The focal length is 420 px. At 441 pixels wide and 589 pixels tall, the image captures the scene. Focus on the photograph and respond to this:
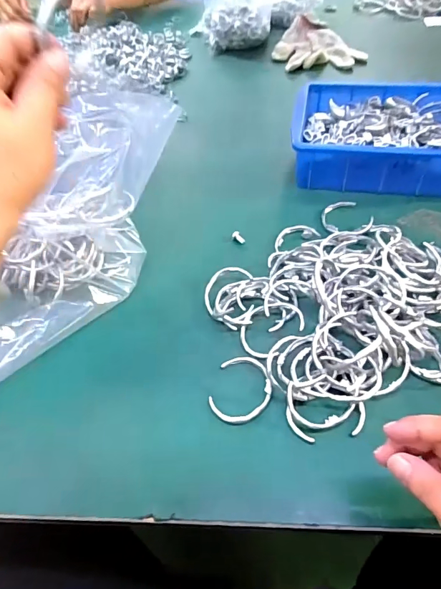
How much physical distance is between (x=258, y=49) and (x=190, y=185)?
45.4 centimetres

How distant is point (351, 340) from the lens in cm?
42.8

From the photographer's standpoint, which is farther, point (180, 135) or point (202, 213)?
point (180, 135)

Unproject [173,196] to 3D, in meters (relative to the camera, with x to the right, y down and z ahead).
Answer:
(-0.066, -0.137, 0.593)

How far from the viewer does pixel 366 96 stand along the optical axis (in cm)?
61.9

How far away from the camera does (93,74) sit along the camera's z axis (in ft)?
2.58

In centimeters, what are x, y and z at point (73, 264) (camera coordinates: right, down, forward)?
(-16.7, -3.4, 47.7)

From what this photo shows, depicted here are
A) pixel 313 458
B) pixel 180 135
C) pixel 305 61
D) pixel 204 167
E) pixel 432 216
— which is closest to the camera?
pixel 313 458

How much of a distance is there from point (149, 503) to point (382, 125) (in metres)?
0.50

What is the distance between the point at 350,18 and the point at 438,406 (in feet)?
2.99

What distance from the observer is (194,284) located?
49.1cm

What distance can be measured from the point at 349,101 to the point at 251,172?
7.09 inches

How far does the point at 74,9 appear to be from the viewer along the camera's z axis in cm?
93.6

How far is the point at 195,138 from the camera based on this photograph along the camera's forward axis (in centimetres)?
70.3

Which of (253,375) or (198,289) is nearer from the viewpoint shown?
(253,375)

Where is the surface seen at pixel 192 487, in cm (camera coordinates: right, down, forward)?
(-2.3, 16.0, 34.9)

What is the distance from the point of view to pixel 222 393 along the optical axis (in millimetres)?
398

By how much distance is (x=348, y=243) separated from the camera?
1.579ft

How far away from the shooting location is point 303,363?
0.40 m

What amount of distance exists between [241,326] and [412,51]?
840mm

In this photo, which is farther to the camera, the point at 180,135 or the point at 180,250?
the point at 180,135

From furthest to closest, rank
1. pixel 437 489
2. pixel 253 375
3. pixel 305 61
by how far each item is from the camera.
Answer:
1. pixel 305 61
2. pixel 253 375
3. pixel 437 489
